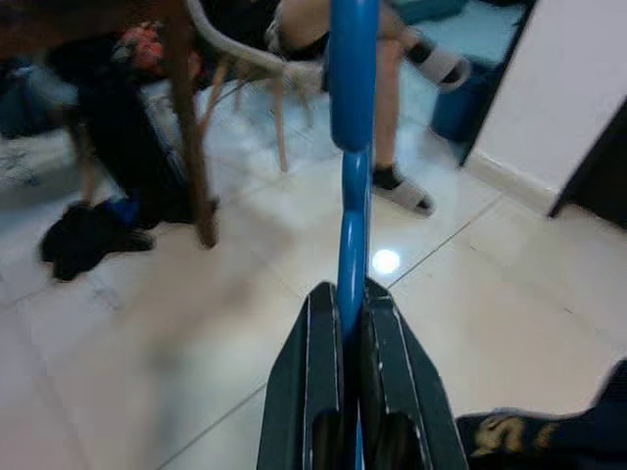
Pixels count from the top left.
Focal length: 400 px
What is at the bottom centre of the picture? It is the pair of dark gripper fingers.
Can you tell how far the spot at pixel (192,211) is from the camera? 115.2 cm
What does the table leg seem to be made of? It seems to be made of wood.
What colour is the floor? White or cream
depth of the spot at pixel (120,255) 107.8 cm
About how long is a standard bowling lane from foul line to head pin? It is about 18 metres, or 60 feet, long.
Estimate how far from the lens the blue bar at pixel (351,196) is. 10.6 cm
